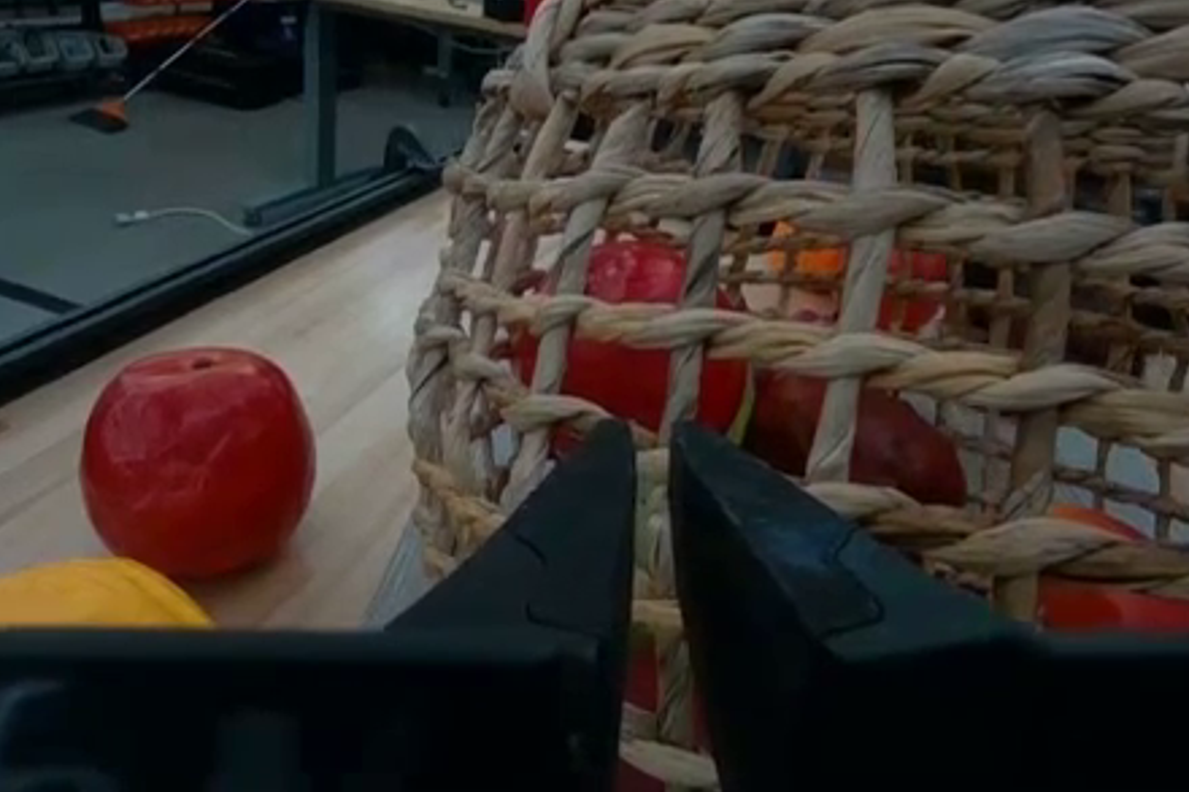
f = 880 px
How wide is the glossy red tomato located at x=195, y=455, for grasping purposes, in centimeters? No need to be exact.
8
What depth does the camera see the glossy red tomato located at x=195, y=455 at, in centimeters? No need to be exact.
30
